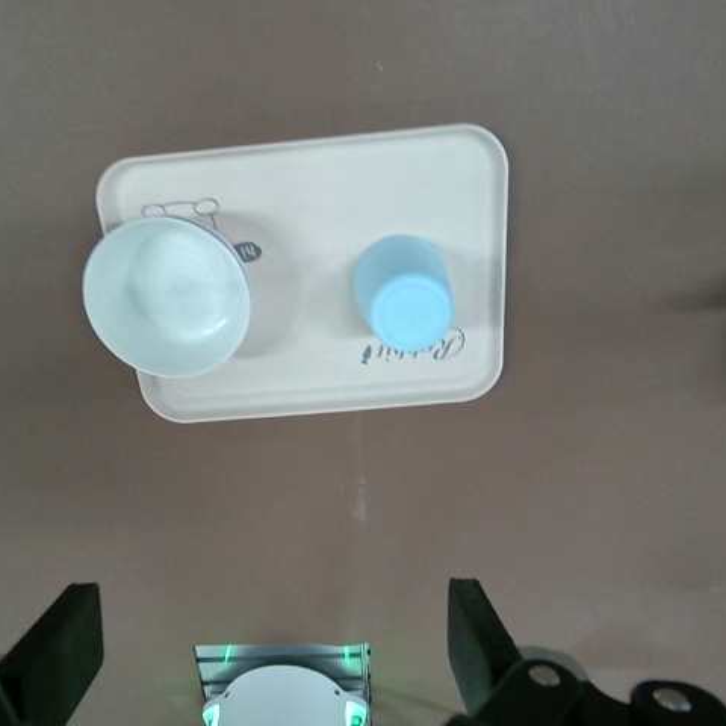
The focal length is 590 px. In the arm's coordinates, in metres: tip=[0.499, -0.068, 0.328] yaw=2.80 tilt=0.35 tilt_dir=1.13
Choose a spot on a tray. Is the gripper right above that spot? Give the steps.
Tray: at (301, 204)
Going straight down, the gripper lands at: (314, 270)
Offset right in the image ~ -0.009 m
Offset up in the image ~ 0.051 m
Image right, in the arm's axes = (cos(yaw), sin(yaw)) = (cos(2.80), sin(2.80)) = (-0.942, 0.335)
Image up, in the arm's axes = (-sin(yaw), cos(yaw)) = (-0.335, -0.942)
Move = offset right * image right + offset up * image up = -0.009 * (-0.942, 0.335) + 0.051 * (-0.335, -0.942) = (-0.009, -0.051) m
Target = tip + move = (0.499, -0.068) + (-0.009, -0.051) = (0.490, -0.119) m
Length of the move = sqrt((-0.009)**2 + (-0.051)**2) = 0.052 m
Lined up (within 0.02 m)? 0.052 >= 0.02, so no
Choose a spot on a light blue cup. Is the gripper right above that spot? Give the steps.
Light blue cup: at (403, 291)
Going straight down, the gripper lands at: (314, 270)
Offset right in the image ~ 0.061 m
Offset up in the image ~ 0.009 m, ignoring height (the point only appears below the landing spot because of the viewpoint)
Image right, in the arm's axes = (cos(yaw), sin(yaw)) = (cos(2.80), sin(2.80)) = (-0.942, 0.335)
Image up, in the arm's axes = (-sin(yaw), cos(yaw)) = (-0.335, -0.942)
Move = offset right * image right + offset up * image up = 0.061 * (-0.942, 0.335) + 0.009 * (-0.335, -0.942) = (-0.060, 0.012) m
Target = tip + move = (0.499, -0.068) + (-0.060, 0.012) = (0.439, -0.056) m
Length of the move = sqrt((-0.060)**2 + 0.012**2) = 0.061 m
Lined up (within 0.02 m)? 0.061 >= 0.02, so no
